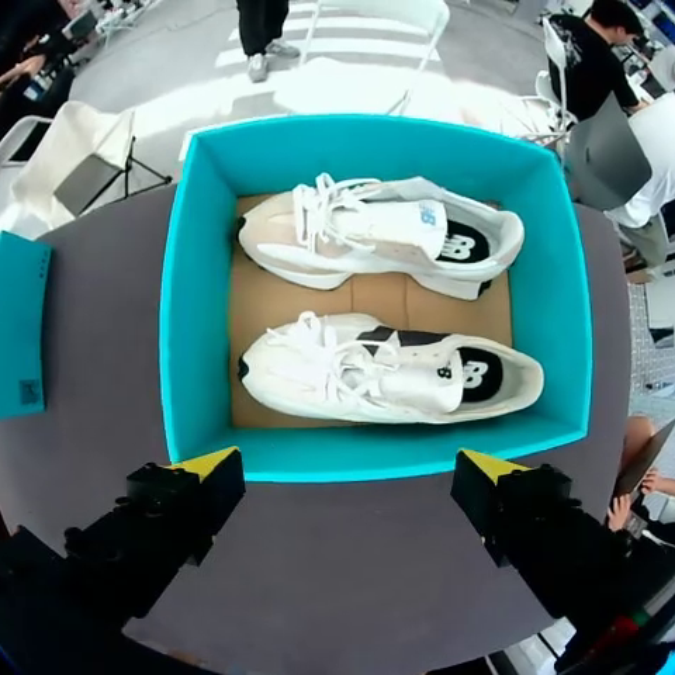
If the shoebox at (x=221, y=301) and the shoe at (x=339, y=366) got mixed up and traded places, where would the shoebox sit relative to the shoe afterward, left or right?
Answer: Right
Is a rightward move in the image the correct choice for getting from the black insole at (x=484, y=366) to the shoebox?
Answer: No
If the black insole were shoved sideways into the shoe, which side of the black insole would take the hit, right or left, as the camera sees it?
Answer: Left
